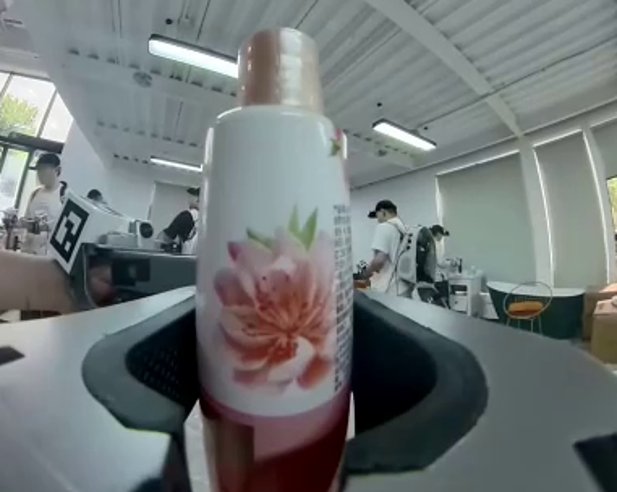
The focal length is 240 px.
Question: I'm trying to figure out how much farther back the surface at x=417, y=117 is than the surface at x=191, y=12. Any idea?
A) 94 centimeters
B) 188 centimeters
Answer: B)

Question: From the camera's point of view, how much farther is the surface at x=177, y=152 than the surface at x=402, y=81?
A) 115 centimeters
B) 385 centimeters
C) 257 centimeters
D) 172 centimeters
Answer: D)

Question: The surface at x=91, y=112 and the surface at x=345, y=50: which of them is farther from the lens?
A) the surface at x=91, y=112
B) the surface at x=345, y=50
Answer: A)

Question: Could you estimate how far the surface at x=402, y=117 is from the camera?
A) 310 centimeters
B) 550 centimeters
Answer: A)

Question: how far apart the surface at x=177, y=152 and the surface at x=417, y=117
A) 424 centimeters
B) 199 centimeters
C) 290 centimeters
Answer: A)

